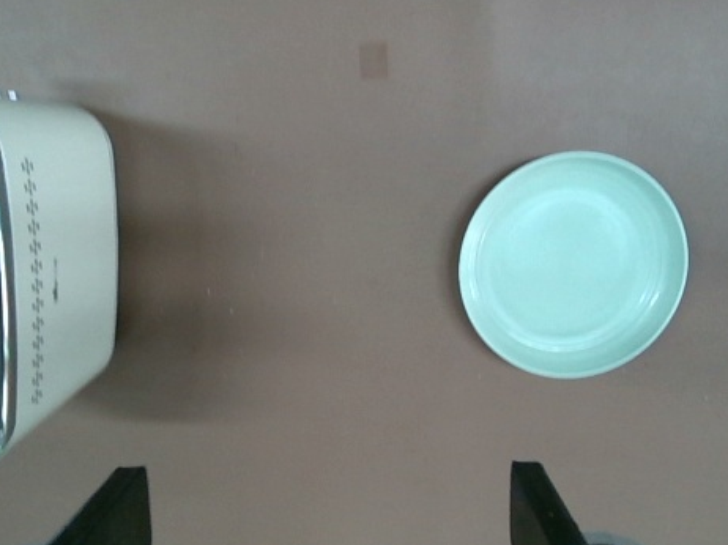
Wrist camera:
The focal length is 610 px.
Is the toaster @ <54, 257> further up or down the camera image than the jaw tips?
up
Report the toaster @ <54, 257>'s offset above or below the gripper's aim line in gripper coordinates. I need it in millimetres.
33 millimetres up
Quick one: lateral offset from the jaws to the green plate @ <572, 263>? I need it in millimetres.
188 millimetres right
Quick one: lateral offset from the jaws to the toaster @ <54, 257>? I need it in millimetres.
211 millimetres left
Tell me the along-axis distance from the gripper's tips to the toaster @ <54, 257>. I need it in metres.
~0.26 metres
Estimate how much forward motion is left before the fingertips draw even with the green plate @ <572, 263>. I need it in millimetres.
~381 millimetres
